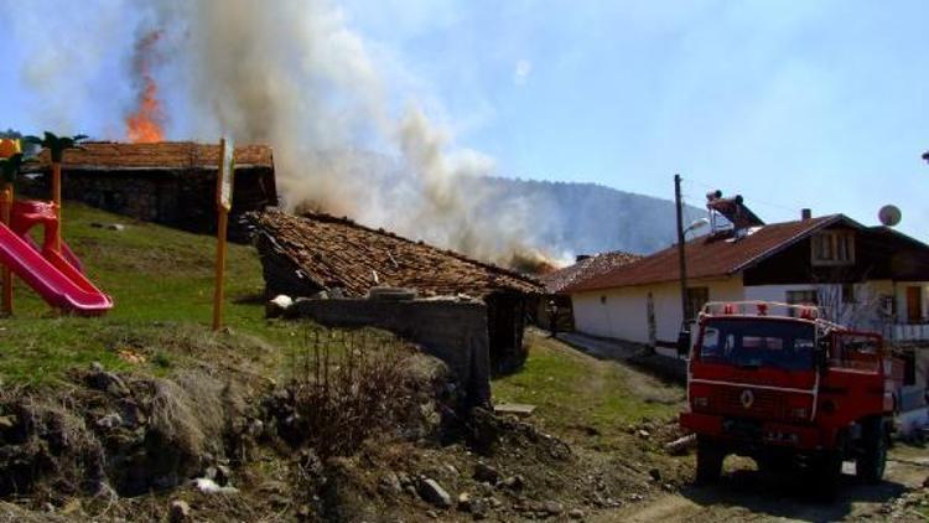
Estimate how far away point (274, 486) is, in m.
8.852
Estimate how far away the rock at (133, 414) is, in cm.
798.8
